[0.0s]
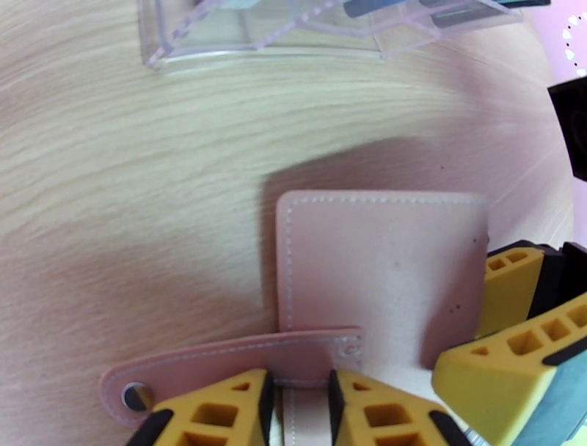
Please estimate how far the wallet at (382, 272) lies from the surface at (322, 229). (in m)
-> 0.021 m
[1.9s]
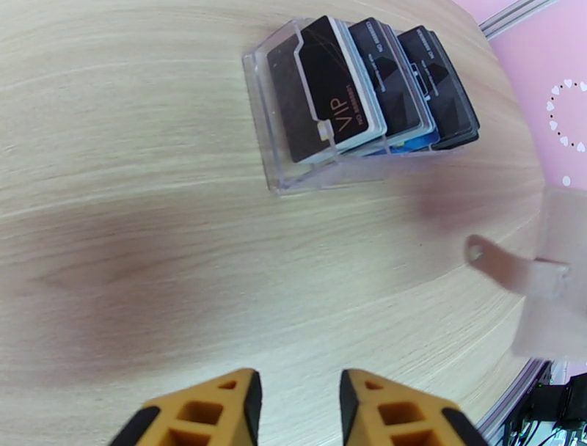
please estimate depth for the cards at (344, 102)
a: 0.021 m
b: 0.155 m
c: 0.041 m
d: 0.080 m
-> b
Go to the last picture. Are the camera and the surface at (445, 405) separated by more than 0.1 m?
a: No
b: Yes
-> a
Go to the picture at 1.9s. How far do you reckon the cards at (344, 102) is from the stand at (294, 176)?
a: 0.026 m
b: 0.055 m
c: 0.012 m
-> b
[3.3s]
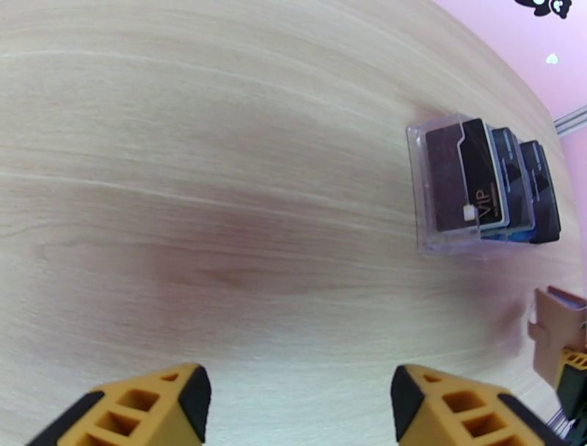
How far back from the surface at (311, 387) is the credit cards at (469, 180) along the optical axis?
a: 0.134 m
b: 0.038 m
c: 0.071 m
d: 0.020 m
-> b
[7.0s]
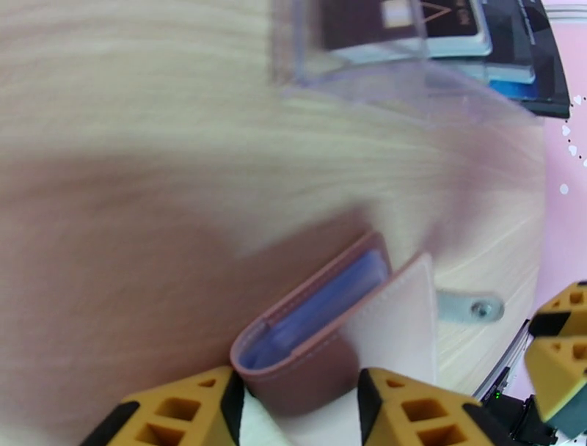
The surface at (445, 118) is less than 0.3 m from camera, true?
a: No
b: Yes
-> b
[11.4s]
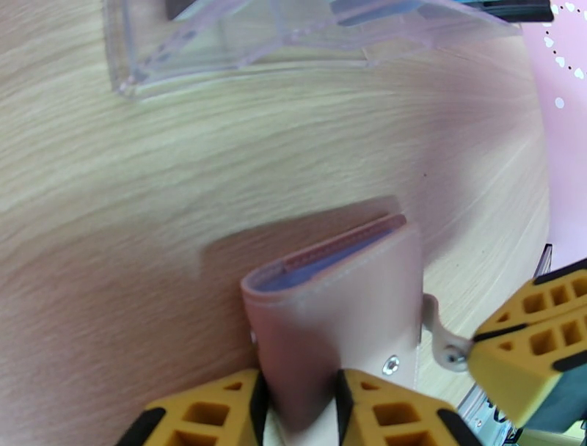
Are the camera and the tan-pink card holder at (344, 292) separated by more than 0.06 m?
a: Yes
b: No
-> a
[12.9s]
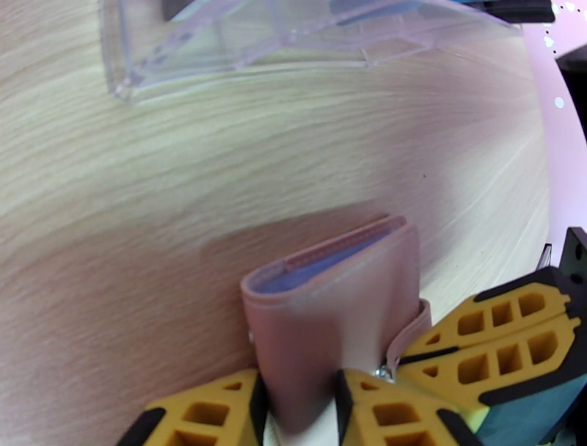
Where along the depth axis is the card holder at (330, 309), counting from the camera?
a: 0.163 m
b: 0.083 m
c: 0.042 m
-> b
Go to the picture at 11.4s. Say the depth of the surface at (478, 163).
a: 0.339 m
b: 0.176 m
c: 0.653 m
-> b
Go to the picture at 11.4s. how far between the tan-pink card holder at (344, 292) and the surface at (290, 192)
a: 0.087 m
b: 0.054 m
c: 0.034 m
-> c
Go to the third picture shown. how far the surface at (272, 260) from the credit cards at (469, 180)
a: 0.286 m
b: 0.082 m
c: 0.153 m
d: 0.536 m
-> c
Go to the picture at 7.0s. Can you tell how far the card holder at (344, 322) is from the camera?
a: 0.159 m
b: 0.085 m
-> b
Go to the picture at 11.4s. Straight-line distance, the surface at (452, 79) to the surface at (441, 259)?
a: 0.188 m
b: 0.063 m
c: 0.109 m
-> c
